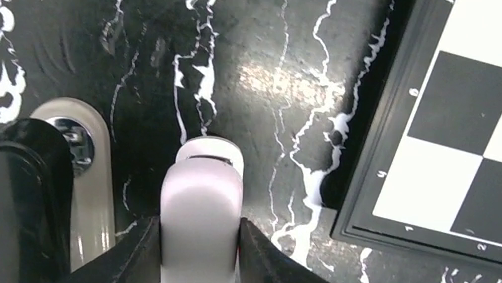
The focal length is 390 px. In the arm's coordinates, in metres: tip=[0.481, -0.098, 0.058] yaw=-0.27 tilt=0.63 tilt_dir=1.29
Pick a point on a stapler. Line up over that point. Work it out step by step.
Stapler: at (202, 183)
Where the gripper would land: (198, 229)
Offset right in the image ≈ 0.000 m
Offset up in the image ≈ 0.022 m
Image right, in the arm's axes = (cos(yaw), sin(yaw)) = (cos(-0.27), sin(-0.27)) = (0.964, -0.267)
Image up, in the arm's axes = (-sin(yaw), cos(yaw)) = (0.267, 0.964)
Move = offset right × image right + offset up × image up = 0.000 × (0.964, -0.267) + 0.022 × (0.267, 0.964) = (0.006, 0.021) m
New position = tip + move = (0.481, -0.098) + (0.006, 0.021) = (0.487, -0.077) m
Distance to move = √(0.006² + 0.021²) = 0.022 m
Lined up already (within 0.02 m)? 0.022 ≥ 0.02, so no
